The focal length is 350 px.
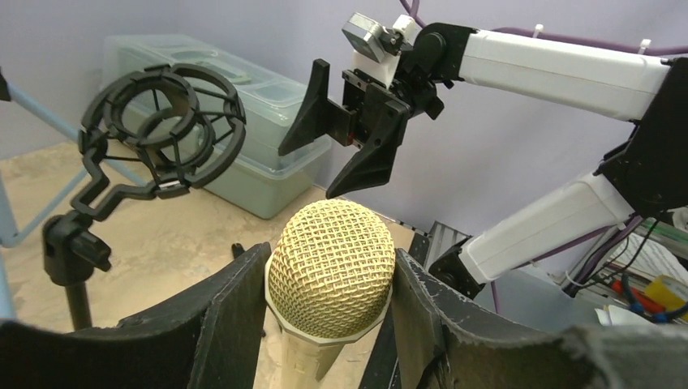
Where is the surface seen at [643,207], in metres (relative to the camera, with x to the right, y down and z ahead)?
(0.272, 0.011, 0.319)

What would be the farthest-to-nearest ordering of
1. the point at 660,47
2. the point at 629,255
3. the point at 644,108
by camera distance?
the point at 629,255
the point at 660,47
the point at 644,108

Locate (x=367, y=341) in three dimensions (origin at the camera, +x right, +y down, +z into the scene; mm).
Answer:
(27, 211, 507)

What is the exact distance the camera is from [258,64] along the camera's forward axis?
792 mm

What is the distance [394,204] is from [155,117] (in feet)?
2.11

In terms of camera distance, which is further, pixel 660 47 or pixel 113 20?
pixel 113 20

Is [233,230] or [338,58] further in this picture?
[338,58]

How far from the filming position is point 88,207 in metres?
0.20

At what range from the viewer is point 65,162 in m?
0.64

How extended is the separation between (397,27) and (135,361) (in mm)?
366

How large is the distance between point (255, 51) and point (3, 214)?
1.788 ft

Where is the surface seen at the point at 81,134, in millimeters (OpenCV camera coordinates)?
(-163, -38, 211)

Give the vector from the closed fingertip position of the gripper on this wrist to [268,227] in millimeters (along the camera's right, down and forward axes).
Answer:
(-142, 34, 501)

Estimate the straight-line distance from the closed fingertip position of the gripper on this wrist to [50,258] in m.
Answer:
0.16

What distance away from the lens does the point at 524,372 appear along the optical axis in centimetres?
4.4

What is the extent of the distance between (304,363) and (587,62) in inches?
14.19

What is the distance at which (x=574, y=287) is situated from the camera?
28.36 inches

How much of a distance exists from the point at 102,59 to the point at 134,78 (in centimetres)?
62.6

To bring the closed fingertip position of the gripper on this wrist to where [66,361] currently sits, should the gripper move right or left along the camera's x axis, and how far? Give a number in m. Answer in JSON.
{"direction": "left", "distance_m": 0.027}

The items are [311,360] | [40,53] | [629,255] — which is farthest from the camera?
[629,255]

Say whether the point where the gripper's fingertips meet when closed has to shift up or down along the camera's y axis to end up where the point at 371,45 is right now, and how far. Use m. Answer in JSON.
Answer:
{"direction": "up", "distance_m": 0.177}

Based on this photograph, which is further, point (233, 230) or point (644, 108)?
point (233, 230)

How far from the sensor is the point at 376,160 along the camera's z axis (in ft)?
1.27

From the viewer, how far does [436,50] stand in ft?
1.28

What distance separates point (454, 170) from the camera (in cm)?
74.1

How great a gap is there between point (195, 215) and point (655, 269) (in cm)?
109.0

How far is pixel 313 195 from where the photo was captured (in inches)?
30.46
